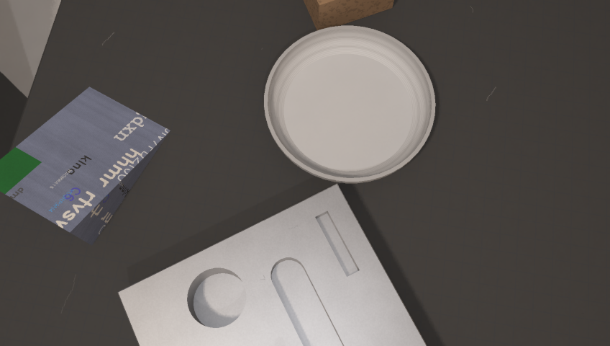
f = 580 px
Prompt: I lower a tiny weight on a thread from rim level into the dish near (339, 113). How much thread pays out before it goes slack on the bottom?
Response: 1.4 cm

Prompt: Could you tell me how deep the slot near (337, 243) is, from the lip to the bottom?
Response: 0.5 cm

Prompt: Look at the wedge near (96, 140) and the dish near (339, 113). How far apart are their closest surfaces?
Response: 5.8 cm

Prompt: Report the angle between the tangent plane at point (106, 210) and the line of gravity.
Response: 0°

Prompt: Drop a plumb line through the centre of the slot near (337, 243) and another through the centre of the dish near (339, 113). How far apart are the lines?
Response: 8.4 cm

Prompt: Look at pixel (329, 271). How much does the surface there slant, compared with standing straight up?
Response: 90°

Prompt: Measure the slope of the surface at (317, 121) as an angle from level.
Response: 0°

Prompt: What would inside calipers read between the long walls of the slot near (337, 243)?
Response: 0.7 cm

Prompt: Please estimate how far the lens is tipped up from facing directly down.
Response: 19°

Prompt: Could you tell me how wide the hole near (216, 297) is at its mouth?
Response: 2.9 cm

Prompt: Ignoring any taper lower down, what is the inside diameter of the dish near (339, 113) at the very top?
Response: 9.3 cm

